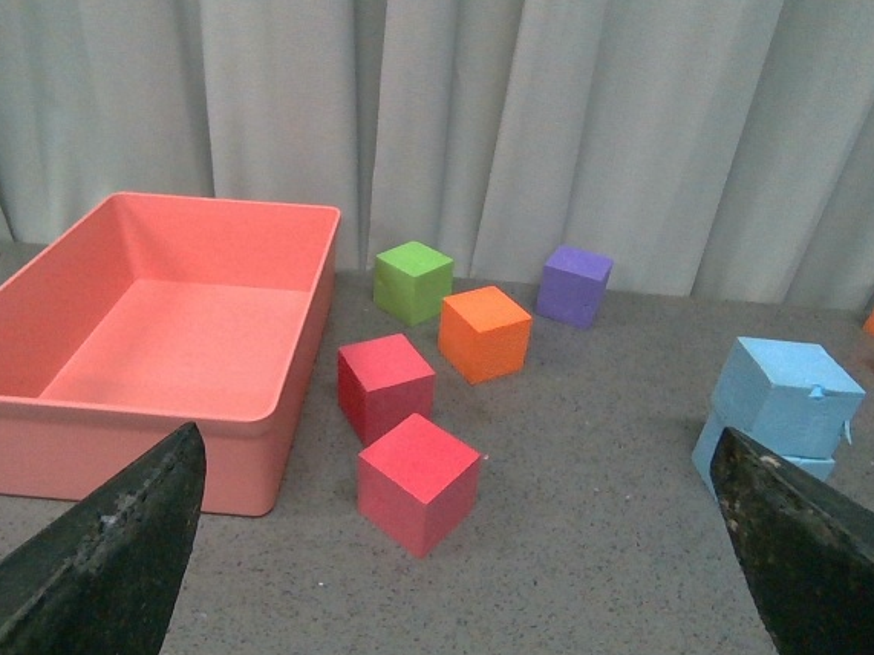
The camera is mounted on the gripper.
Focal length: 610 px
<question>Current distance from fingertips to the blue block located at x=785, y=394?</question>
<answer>37.9 centimeters.</answer>
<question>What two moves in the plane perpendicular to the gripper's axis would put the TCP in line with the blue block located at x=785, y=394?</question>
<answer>24.3 centimeters right / 16.3 centimeters down.</answer>
